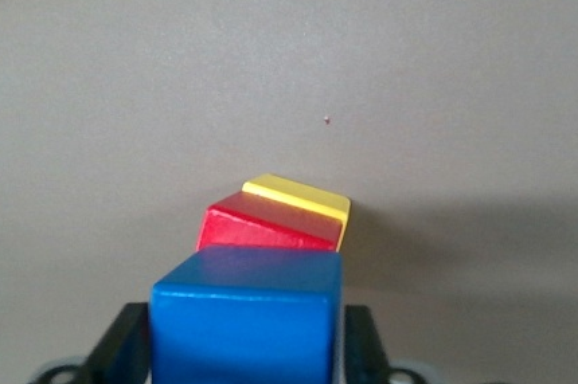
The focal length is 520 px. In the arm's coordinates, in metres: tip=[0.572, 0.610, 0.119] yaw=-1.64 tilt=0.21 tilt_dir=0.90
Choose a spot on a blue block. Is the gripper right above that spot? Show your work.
Blue block: pixel (245, 356)
Where the gripper would land: (251, 332)
Gap right in the image ~ 0.006 m
Gap up in the image ~ 0.003 m
Image right, in the arm's axes = (cos(yaw), sin(yaw)) = (cos(-1.64), sin(-1.64)) = (-0.069, -0.998)
Image up, in the arm's axes = (-sin(yaw), cos(yaw)) = (0.998, -0.069)
Move = gap right * image right + gap up * image up = 0.006 * (-0.069, -0.998) + 0.003 * (0.998, -0.069) = (0.003, -0.006) m
Goal = tip + move = (0.572, 0.610) + (0.003, -0.006) = (0.575, 0.604) m
Distance to move = sqrt(0.003**2 + (-0.006)**2) = 0.007 m
Lined up (within 0.02 m)? 0.007 < 0.02, so yes
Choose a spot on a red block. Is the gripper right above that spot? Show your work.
Red block: pixel (262, 224)
Where the gripper would land: (251, 332)
Gap right in the image ~ -0.001 m
Gap up in the image ~ 0.030 m
Image right, in the arm's axes = (cos(yaw), sin(yaw)) = (cos(-1.64), sin(-1.64)) = (-0.069, -0.998)
Image up, in the arm's axes = (-sin(yaw), cos(yaw)) = (0.998, -0.069)
Move = gap right * image right + gap up * image up = -0.001 * (-0.069, -0.998) + 0.030 * (0.998, -0.069) = (0.030, -0.001) m
Goal = tip + move = (0.572, 0.610) + (0.030, -0.001) = (0.602, 0.609) m
Distance to move = sqrt(0.030**2 + (-0.001)**2) = 0.030 m
Lined up (within 0.02 m)? 0.030 >= 0.02, so no
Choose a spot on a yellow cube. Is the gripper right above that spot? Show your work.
Yellow cube: pixel (296, 196)
Where the gripper would land: (251, 332)
Gap right in the image ~ 0.003 m
Gap up in the image ~ 0.034 m
Image right, in the arm's axes = (cos(yaw), sin(yaw)) = (cos(-1.64), sin(-1.64)) = (-0.069, -0.998)
Image up, in the arm's axes = (-sin(yaw), cos(yaw)) = (0.998, -0.069)
Move = gap right * image right + gap up * image up = 0.003 * (-0.069, -0.998) + 0.034 * (0.998, -0.069) = (0.034, -0.005) m
Goal = tip + move = (0.572, 0.610) + (0.034, -0.005) = (0.606, 0.605) m
Distance to move = sqrt(0.034**2 + (-0.005)**2) = 0.034 m
Lined up (within 0.02 m)? 0.034 >= 0.02, so no
